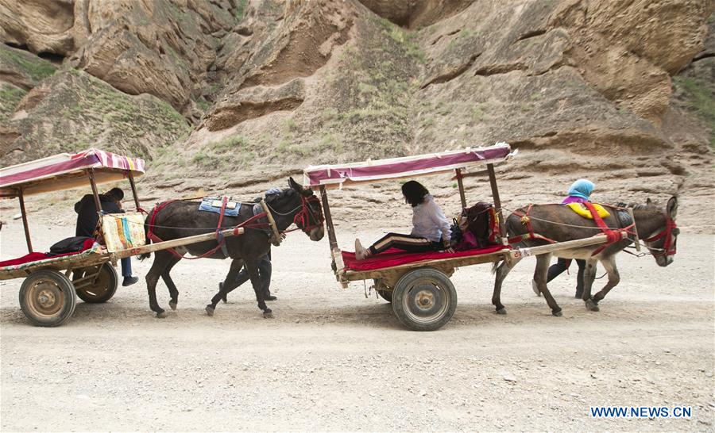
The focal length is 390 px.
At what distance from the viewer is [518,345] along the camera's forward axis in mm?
4363

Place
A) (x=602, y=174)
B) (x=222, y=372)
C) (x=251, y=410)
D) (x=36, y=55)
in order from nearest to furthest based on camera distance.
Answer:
1. (x=251, y=410)
2. (x=222, y=372)
3. (x=602, y=174)
4. (x=36, y=55)

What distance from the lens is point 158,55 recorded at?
28797 mm

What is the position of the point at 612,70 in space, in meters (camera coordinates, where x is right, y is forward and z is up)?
(10.81, 16.58, 6.19)

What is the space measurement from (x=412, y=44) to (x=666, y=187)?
18054mm

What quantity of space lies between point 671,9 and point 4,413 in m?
22.4

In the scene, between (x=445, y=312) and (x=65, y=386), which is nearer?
(x=65, y=386)

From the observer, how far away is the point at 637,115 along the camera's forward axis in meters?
15.6

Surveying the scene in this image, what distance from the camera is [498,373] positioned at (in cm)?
371

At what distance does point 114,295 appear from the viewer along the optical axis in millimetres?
6844

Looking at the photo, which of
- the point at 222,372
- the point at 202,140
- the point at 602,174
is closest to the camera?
the point at 222,372

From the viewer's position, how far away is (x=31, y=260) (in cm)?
538

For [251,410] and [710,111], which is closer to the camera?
[251,410]

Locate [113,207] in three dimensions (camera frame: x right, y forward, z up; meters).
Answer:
(-3.91, 6.26, 0.15)

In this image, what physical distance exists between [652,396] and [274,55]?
2402 cm

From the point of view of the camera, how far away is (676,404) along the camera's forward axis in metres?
3.23

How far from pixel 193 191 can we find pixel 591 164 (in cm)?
1629

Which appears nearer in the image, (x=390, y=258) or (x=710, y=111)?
(x=390, y=258)

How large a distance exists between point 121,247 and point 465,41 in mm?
22340

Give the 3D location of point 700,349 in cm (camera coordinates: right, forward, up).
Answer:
(372, 424, -144)

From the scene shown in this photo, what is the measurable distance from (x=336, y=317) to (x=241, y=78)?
858 inches

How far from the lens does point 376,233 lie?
1330cm

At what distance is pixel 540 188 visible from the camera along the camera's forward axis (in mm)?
13852
